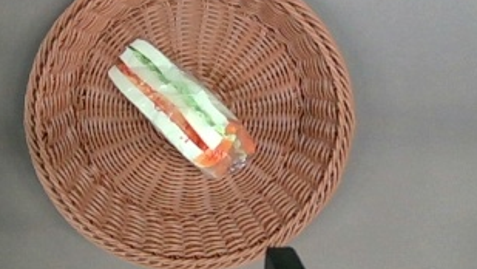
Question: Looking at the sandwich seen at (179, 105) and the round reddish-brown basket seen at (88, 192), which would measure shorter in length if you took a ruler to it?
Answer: The sandwich

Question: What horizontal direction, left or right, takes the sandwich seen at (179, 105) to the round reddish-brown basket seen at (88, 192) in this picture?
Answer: Left

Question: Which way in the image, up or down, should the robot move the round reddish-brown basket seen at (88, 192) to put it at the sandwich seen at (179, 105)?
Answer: Up

